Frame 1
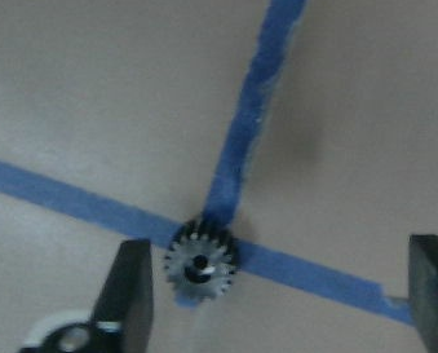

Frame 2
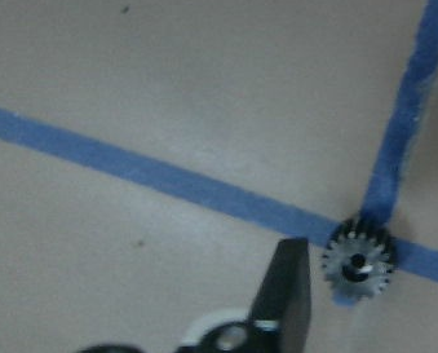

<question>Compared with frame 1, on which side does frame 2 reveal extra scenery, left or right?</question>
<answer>left</answer>
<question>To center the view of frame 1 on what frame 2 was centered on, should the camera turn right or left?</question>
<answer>left</answer>
